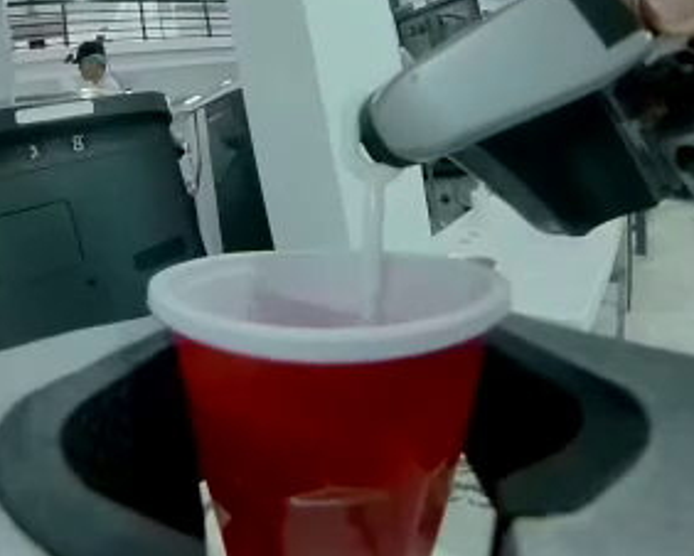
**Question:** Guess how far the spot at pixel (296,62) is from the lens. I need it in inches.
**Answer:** The depth is 19.0 in.

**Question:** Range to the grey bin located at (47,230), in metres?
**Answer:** Its depth is about 0.532 m.

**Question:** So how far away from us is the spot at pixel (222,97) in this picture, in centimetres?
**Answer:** About 88.9 cm.

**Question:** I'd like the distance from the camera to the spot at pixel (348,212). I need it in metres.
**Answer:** 0.560 m from the camera.

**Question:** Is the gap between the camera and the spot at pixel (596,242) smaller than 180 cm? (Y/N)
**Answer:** Y

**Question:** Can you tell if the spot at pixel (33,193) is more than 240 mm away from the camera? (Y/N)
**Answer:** Y

